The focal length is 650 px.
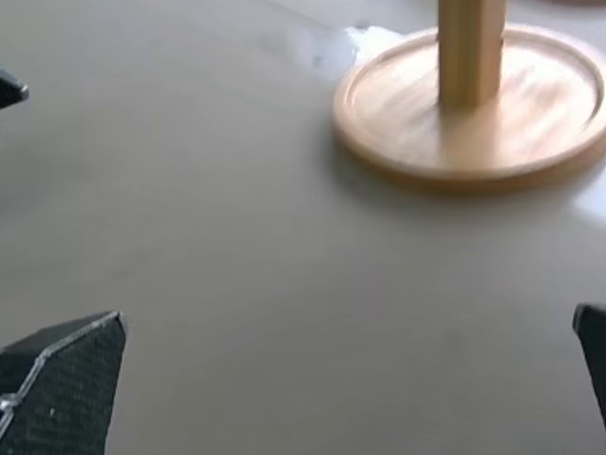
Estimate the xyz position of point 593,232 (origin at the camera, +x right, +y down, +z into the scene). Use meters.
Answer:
(0.106, 0.002, 0.238)

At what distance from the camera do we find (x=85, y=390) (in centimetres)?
8.3

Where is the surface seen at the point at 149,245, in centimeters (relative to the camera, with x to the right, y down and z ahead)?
(-6.6, 0.8, 27.3)

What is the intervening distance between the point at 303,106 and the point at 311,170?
0.055 m

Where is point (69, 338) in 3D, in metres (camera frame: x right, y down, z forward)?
(-0.030, 0.014, 0.081)

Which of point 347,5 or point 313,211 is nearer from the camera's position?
point 313,211

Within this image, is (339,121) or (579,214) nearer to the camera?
(579,214)

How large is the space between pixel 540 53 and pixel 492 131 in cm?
7.0

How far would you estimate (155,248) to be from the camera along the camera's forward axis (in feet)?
0.886

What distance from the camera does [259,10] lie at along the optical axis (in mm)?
435

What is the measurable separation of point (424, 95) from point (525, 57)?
56 millimetres

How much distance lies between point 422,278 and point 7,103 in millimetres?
199

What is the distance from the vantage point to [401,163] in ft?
0.888

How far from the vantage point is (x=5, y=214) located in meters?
0.307

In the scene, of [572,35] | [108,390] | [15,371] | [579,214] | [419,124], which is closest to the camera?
[15,371]

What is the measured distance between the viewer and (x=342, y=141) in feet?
0.991

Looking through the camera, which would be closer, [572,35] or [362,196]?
[362,196]

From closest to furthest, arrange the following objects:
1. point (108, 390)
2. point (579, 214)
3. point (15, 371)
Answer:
point (15, 371)
point (108, 390)
point (579, 214)

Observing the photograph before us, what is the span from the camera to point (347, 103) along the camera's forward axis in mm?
315

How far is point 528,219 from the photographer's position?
24.9 cm

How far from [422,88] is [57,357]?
26.8 centimetres

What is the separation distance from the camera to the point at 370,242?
0.828 ft
